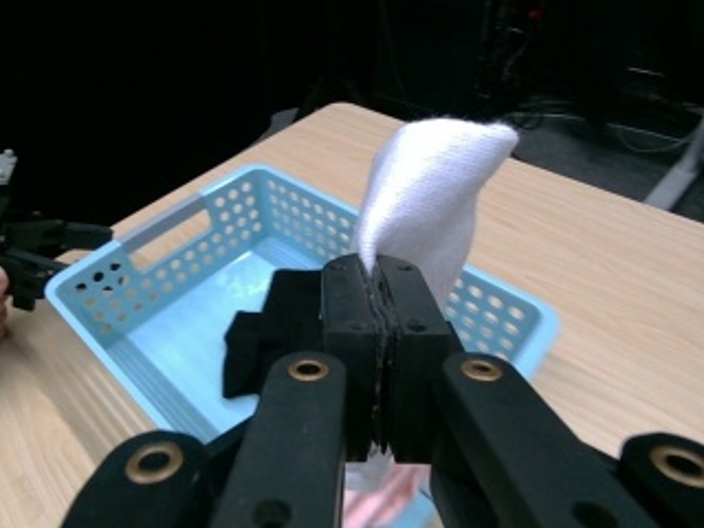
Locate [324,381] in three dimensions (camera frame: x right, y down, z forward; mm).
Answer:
(-4, 17, 67)

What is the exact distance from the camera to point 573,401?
347mm

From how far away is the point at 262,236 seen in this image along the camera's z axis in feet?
1.549

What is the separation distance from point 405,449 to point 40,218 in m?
0.439

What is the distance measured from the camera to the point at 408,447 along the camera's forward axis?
0.268 ft

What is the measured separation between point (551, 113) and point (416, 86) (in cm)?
55.0

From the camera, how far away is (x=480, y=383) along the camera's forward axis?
6.8 centimetres

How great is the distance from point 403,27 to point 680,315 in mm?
1430

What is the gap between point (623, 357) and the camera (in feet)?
1.220

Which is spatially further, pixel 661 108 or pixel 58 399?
pixel 661 108

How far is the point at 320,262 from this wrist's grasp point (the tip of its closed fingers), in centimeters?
33.5

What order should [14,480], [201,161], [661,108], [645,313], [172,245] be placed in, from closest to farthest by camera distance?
[14,480] < [645,313] < [172,245] < [201,161] < [661,108]

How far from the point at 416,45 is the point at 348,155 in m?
1.174

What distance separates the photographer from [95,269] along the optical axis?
351 mm

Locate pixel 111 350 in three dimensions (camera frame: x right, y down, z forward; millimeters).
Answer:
(-201, 72, 385)

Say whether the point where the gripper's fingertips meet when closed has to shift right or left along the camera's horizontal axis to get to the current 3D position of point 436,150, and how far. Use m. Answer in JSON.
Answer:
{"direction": "right", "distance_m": 0.018}

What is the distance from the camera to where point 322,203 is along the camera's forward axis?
1.308 feet

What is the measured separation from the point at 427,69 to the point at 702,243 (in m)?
1.322

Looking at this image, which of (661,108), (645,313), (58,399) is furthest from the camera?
(661,108)

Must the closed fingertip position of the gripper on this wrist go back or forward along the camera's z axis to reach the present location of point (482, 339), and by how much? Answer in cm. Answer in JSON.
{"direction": "forward", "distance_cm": 23.7}

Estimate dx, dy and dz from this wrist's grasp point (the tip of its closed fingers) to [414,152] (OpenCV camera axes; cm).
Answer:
(1.3, -3.6, 0.6)

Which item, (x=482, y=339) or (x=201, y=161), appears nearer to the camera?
(x=482, y=339)

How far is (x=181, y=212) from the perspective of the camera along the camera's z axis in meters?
0.395

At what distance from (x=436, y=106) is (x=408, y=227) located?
167.6 centimetres

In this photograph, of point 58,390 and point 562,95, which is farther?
point 562,95

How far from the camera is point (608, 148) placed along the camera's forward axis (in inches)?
68.87

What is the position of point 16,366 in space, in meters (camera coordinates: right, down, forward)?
(-0.282, 0.086, 0.382)
